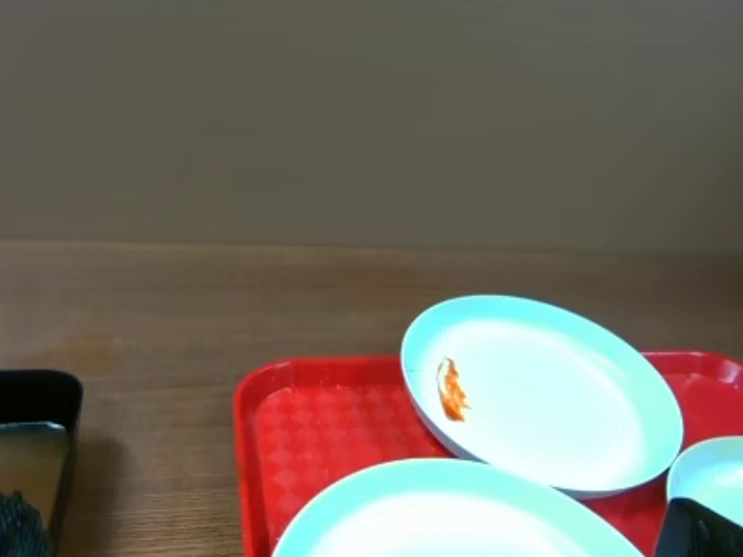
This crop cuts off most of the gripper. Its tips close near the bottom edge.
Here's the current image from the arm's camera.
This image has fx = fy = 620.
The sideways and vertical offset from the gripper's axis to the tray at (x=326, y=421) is 0.015 metres to the left and 0.156 metres down.
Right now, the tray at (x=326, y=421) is 0.291 metres from the gripper tips.
